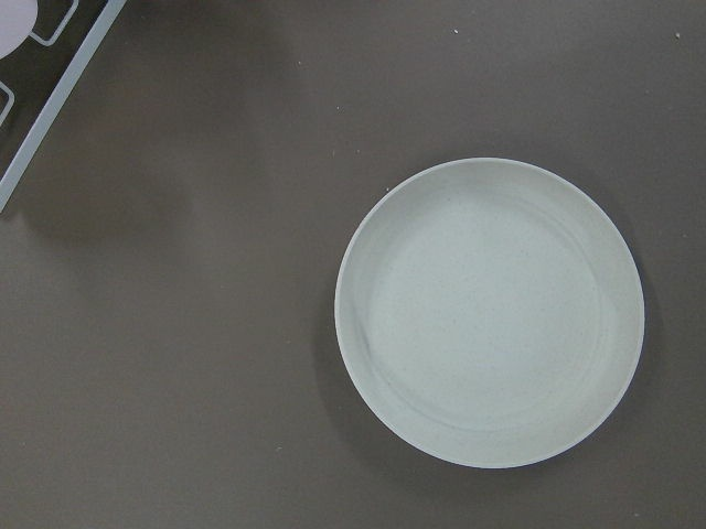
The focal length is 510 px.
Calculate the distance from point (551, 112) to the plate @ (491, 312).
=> Roughly 15.4 centimeters.
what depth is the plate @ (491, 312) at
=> Maybe 35.5 centimeters.
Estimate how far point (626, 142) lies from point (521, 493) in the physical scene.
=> Somewhere around 25.8 centimeters.
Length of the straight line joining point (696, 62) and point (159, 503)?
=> approx 49.6 centimeters
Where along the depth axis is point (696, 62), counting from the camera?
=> Roughly 38.0 centimeters.
